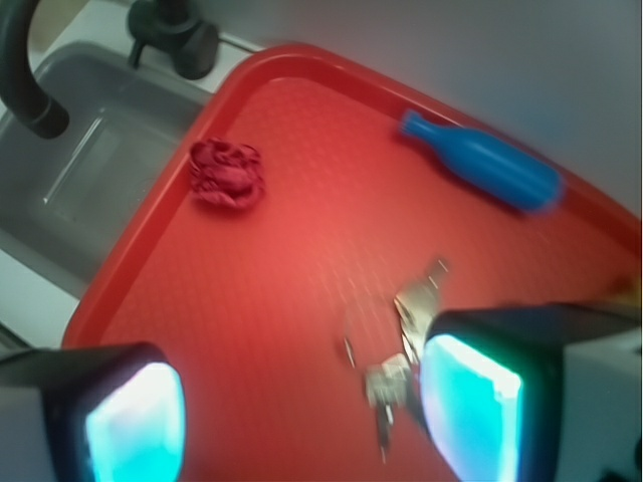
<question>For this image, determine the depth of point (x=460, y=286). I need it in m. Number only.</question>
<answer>0.216</answer>
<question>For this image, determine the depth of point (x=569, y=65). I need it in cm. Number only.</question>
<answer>17.1</answer>
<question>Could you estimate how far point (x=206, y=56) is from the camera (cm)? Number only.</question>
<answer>24.2</answer>
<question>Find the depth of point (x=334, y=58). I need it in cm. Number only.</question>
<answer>23.8</answer>
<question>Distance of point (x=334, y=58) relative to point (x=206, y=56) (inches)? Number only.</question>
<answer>3.8</answer>
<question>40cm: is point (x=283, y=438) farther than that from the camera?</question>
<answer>No</answer>
